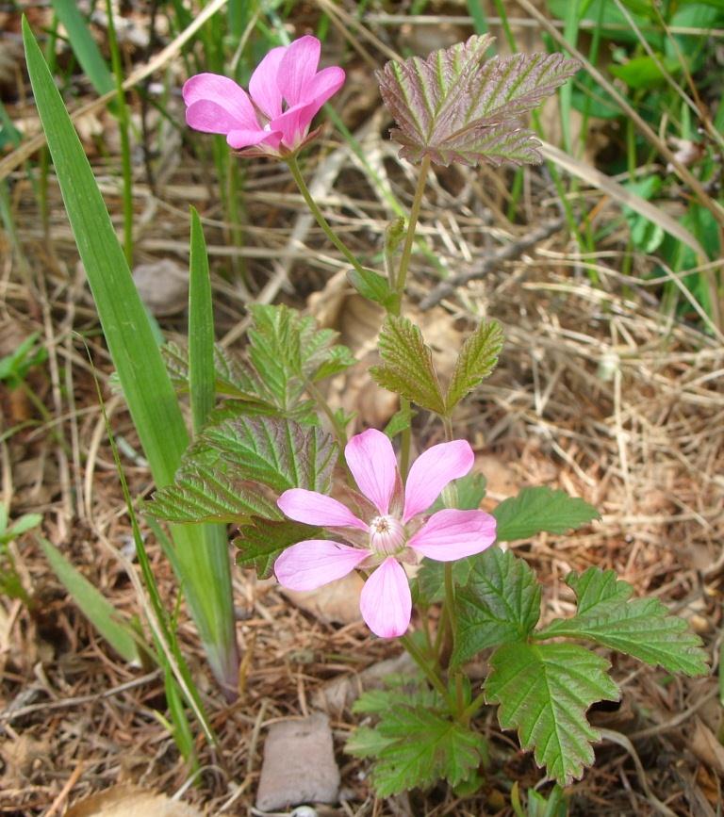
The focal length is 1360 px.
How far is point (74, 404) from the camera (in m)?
0.33
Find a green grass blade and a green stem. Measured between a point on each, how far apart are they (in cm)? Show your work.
Green grass blade: pixel (136, 363), depth ~ 23.9 cm
Green stem: pixel (411, 232), depth ~ 21.4 cm
Gap in the image plane ~ 5.2 cm
Depth gap = 23.9 - 21.4 = 2.5 cm
Straight-line distance = sqrt(gap in the image plane**2 + depth gap**2) = sqrt(5.2**2 + 2.5**2) = 5.8 cm
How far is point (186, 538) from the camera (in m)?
0.25
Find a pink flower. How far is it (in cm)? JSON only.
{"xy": [384, 527], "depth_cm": 20.5}
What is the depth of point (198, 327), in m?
0.23
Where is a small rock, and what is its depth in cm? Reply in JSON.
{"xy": [298, 764], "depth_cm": 25.3}
